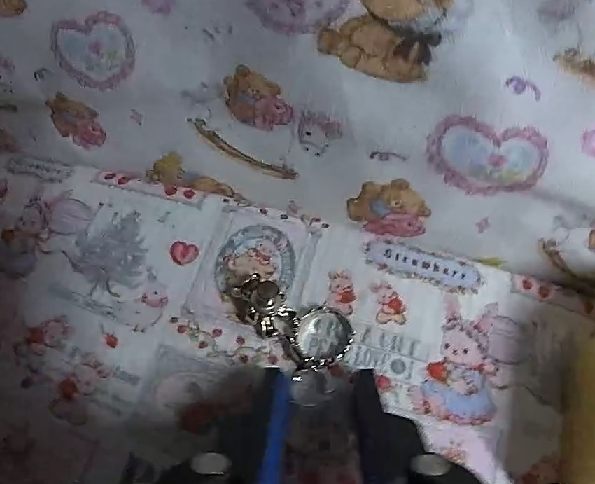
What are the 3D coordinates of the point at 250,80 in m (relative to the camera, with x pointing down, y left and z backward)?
(-0.048, 0.014, -0.122)

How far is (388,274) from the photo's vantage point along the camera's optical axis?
14.9cm

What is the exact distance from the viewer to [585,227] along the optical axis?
0.125 meters

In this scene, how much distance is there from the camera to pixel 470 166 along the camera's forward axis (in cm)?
12.2

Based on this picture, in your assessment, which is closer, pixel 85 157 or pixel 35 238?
pixel 35 238

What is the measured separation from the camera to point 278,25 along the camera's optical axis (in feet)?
0.339

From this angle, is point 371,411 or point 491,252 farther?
point 491,252

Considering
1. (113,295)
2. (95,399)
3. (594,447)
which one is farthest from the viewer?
(113,295)

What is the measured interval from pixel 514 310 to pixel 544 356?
0.83 inches

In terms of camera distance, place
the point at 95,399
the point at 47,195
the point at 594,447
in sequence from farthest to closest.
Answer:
the point at 47,195
the point at 95,399
the point at 594,447

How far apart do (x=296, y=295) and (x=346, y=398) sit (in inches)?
1.52

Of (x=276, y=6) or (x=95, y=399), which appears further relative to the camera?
(x=95, y=399)

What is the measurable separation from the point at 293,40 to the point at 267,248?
0.075 m

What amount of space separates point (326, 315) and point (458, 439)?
60 millimetres

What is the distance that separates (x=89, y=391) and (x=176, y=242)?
62mm

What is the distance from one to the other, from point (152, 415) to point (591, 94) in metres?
0.155

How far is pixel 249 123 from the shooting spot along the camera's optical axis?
136mm

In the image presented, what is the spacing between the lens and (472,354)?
0.439 ft

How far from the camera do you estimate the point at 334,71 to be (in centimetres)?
11.0

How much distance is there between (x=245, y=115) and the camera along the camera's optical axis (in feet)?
0.438

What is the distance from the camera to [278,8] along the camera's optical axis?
0.099m

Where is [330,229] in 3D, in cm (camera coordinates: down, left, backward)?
(-0.5, -1.2, -15.9)

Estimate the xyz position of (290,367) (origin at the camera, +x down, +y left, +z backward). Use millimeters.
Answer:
(39, 2, -131)
